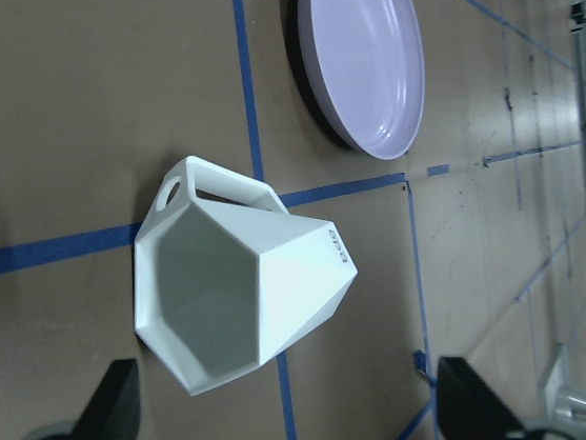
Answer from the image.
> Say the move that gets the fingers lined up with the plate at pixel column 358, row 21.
8.1 centimeters to the right and 17.6 centimeters up
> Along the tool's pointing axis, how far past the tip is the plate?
Approximately 29.0 centimeters
